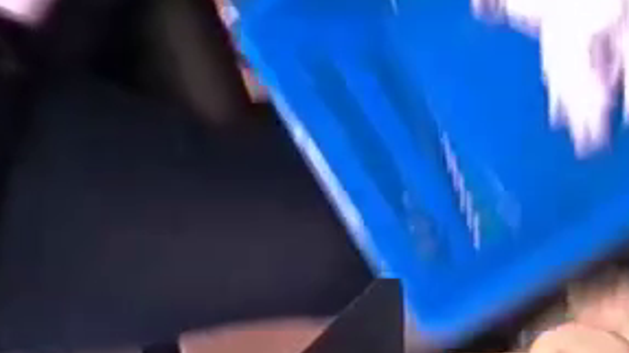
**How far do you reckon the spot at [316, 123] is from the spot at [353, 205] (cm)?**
2.8

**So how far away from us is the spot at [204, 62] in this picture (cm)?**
68.2

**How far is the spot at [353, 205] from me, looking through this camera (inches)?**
8.0

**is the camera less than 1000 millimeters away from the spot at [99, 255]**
Yes.

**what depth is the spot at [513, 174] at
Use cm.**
21.9

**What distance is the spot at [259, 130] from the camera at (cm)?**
64.2

